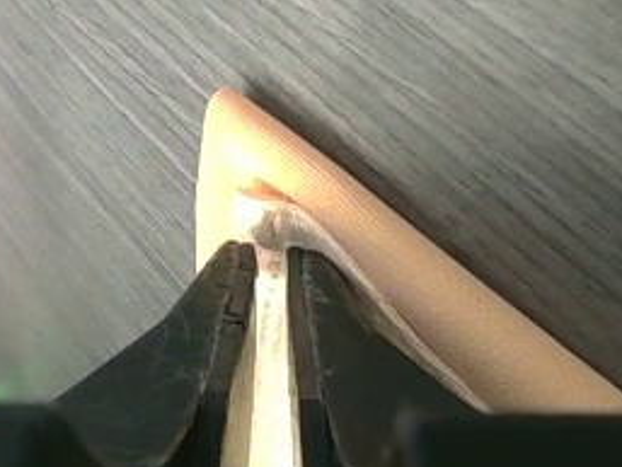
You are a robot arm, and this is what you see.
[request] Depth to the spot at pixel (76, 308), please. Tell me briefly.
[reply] The spot at pixel (76, 308) has a depth from the camera of 10.2 in.
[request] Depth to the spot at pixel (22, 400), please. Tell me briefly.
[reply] The spot at pixel (22, 400) has a depth from the camera of 13.5 in.
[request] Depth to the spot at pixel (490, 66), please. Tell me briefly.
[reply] The spot at pixel (490, 66) has a depth from the camera of 4.3 in.
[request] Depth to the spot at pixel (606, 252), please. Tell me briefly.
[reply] The spot at pixel (606, 252) has a depth from the camera of 4.2 in.
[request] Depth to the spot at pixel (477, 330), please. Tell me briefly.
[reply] The spot at pixel (477, 330) has a depth from the camera of 4.9 in.
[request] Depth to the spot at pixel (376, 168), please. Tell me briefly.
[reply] The spot at pixel (376, 168) has a depth from the camera of 5.2 in.
